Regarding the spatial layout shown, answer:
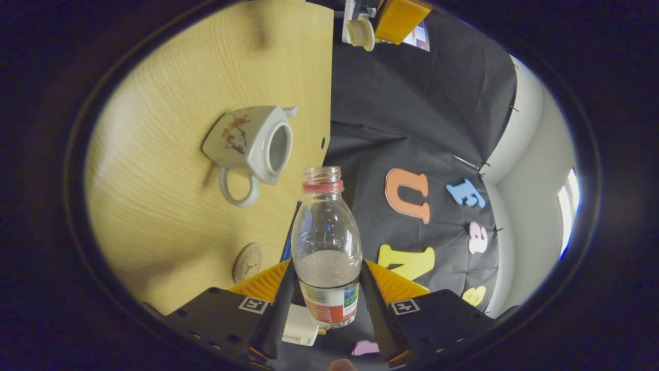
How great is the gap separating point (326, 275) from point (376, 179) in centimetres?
79.2

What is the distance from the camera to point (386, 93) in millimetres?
760

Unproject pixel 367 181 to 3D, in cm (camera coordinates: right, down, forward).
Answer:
(19.3, -4.8, 83.5)

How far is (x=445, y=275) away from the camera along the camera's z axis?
0.587 m

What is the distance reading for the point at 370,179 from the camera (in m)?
0.844

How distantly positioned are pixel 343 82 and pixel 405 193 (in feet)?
2.602

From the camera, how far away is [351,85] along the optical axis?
762 millimetres

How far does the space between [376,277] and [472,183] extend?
1552mm

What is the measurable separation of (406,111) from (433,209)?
2.252 feet

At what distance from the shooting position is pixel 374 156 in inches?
36.83

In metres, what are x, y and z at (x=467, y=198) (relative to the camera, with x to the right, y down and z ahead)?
(1.046, 0.076, 0.945)

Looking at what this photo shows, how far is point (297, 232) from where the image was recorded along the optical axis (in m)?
0.124

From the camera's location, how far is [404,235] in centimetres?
70.5

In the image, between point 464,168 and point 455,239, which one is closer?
point 455,239

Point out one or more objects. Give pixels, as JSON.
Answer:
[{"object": "teapot lid", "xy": [360, 32]}, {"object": "water bottle", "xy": [327, 242]}, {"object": "round coaster", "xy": [248, 262]}]

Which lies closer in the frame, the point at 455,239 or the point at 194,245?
the point at 194,245

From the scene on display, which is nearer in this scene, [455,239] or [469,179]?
[455,239]

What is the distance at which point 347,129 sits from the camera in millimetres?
1038
